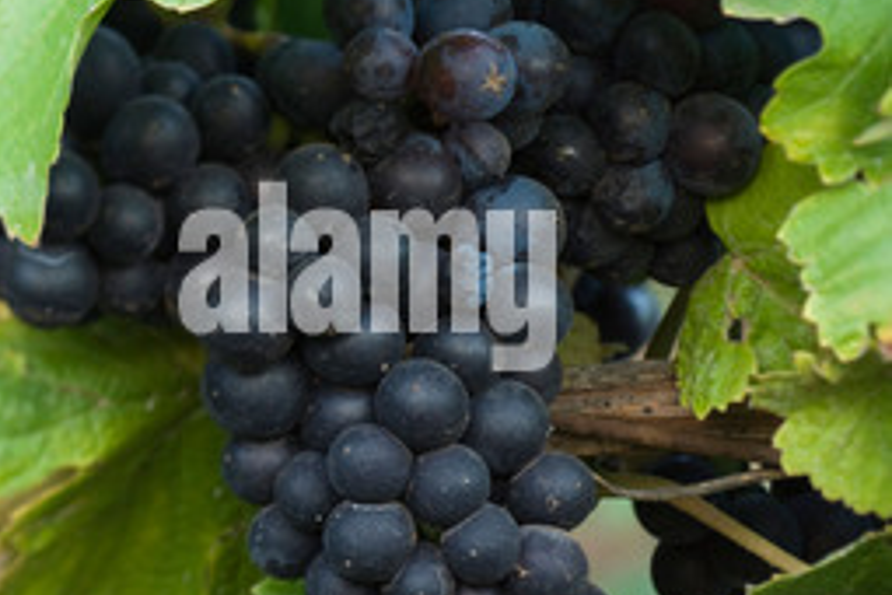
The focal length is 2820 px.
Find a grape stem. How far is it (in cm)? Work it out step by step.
Location: (708, 512)
Opposite edges: (599, 477), (809, 565)
Apparent size = √((809 − 599)² + (565 − 477)²) = 228 px
Real size ≈ 3.8 cm
Distance from the camera = focal length × real size ÷ apparent size = 2820 × 3.8 ÷ 228 = 47.0 cm
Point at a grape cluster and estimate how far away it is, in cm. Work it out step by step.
Location: (722, 558)
Opposite edges: (652, 554), (876, 516)
Apparent size = √((876 − 652)² + (554 − 516)²) = 227 px
Real size ≈ 3.8 cm
Distance from the camera = focal length × real size ÷ apparent size = 2820 × 3.8 ÷ 227 = 47.2 cm
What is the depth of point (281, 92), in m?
0.472
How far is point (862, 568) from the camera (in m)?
0.436
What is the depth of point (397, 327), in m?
0.437
